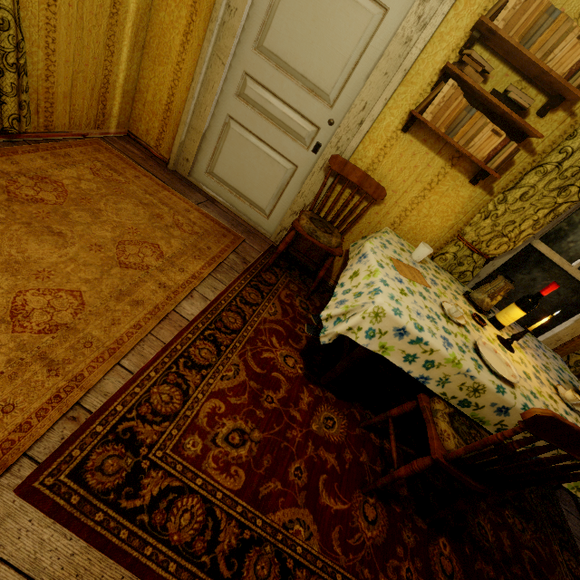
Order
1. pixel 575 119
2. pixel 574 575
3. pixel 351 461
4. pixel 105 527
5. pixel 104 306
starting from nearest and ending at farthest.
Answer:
pixel 105 527, pixel 104 306, pixel 351 461, pixel 575 119, pixel 574 575

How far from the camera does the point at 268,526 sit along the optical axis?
52.3 inches

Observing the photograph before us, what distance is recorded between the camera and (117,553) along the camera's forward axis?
104 centimetres

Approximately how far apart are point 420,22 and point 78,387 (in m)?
3.00

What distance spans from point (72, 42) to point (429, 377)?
3.30 metres

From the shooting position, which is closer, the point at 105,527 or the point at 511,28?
the point at 105,527

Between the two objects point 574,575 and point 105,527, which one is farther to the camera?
point 574,575

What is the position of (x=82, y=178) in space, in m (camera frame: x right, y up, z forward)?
(-1.61, 0.86, 2.24)

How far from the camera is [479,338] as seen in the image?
5.76 feet

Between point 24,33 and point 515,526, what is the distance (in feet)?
15.5

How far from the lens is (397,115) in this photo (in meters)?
2.27

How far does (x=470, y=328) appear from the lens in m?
1.90

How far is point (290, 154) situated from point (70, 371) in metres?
2.36

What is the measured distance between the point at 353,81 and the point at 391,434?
2579 millimetres

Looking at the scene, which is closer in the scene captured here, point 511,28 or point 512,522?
point 511,28

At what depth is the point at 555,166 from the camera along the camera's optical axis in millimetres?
1981

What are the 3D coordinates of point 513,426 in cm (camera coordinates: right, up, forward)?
(123, -75, 160)

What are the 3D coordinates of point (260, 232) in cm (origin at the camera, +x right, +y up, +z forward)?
(-32, 62, 312)

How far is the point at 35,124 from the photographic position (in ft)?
7.31

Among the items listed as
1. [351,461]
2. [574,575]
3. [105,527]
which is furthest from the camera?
[574,575]

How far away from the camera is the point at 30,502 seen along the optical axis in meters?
1.01

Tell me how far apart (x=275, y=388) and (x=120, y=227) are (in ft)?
5.23

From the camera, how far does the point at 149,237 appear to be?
86.1 inches
